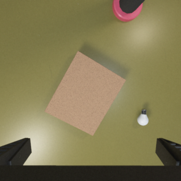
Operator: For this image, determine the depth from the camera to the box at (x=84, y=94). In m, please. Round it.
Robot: approximately 0.39 meters
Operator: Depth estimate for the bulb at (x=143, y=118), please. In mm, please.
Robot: approximately 427 millimeters
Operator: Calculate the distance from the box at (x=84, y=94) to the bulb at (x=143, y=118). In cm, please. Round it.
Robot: approximately 21 centimeters
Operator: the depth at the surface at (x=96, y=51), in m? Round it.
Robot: approximately 0.41 meters
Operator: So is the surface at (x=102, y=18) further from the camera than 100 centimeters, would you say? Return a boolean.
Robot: false
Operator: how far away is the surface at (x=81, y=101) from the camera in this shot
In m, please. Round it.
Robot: approximately 0.40 meters
